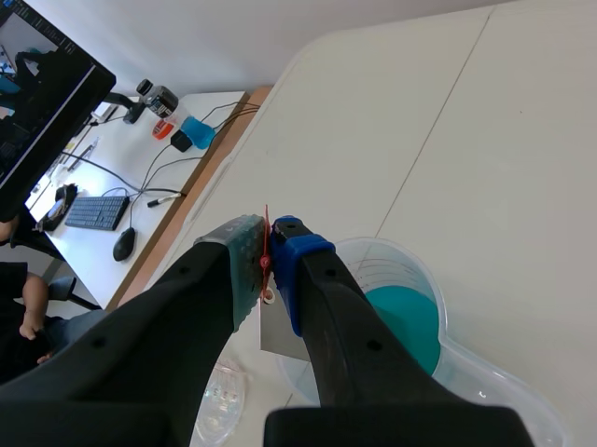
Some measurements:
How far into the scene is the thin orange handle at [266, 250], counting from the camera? I'd estimate 12.8 cm.
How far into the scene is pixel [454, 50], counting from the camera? I'd estimate 35.9 cm.
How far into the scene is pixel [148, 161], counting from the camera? I'd estimate 117.7 cm.
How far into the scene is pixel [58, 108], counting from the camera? I'd estimate 116.5 cm.
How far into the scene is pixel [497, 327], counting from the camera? I'd estimate 22.8 cm.
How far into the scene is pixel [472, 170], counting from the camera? I'd estimate 28.9 cm.
